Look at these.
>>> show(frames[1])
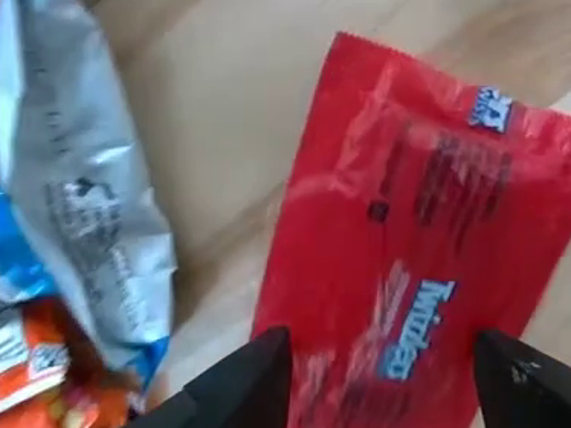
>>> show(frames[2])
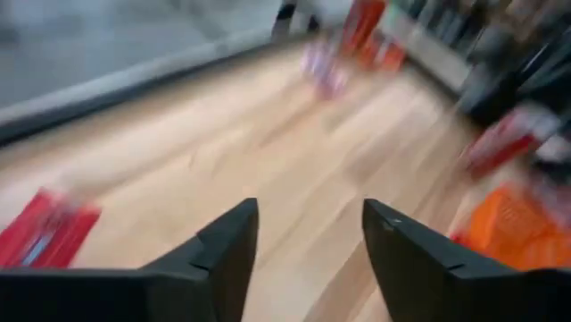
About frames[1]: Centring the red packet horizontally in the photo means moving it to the left.
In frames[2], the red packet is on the left.
